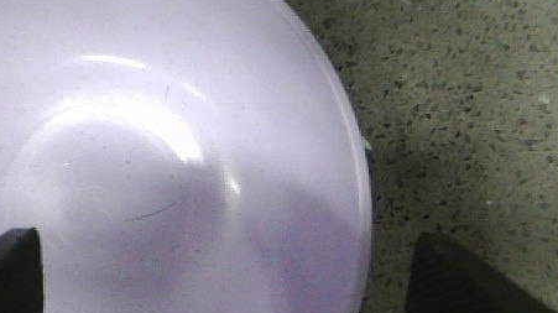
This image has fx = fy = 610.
Own-frame vertical TCP shift toward the bowl: up
L/R of the bowl w.r.t. gripper: left
